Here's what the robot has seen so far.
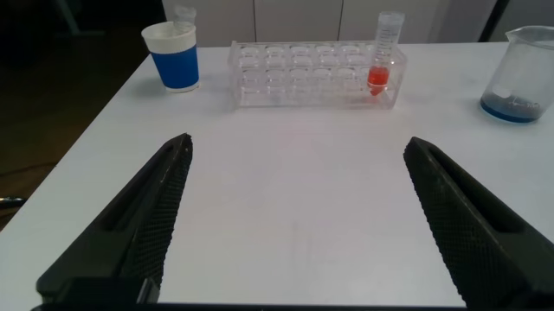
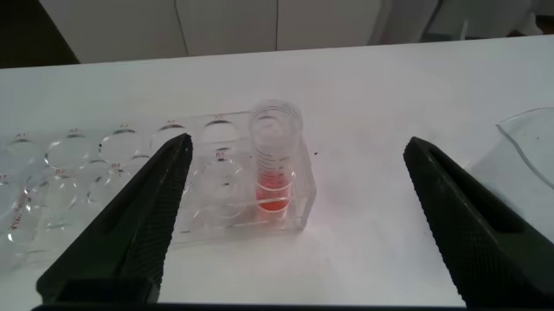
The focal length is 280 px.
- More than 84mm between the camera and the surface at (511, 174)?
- yes
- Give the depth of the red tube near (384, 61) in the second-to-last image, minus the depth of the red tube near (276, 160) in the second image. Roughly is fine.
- 205mm
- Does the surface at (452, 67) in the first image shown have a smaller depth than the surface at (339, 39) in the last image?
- yes
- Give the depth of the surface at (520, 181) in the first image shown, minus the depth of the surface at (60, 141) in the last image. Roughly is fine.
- 92mm
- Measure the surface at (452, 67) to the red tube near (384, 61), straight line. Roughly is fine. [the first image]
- approx. 222mm
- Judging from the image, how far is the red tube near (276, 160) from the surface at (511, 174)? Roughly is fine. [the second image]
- approx. 152mm
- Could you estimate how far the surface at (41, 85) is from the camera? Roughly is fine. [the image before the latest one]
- approx. 2107mm
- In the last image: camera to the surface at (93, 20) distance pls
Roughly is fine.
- approx. 913mm
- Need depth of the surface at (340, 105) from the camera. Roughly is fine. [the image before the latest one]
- approx. 416mm
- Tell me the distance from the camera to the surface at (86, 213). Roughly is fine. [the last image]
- approx. 191mm
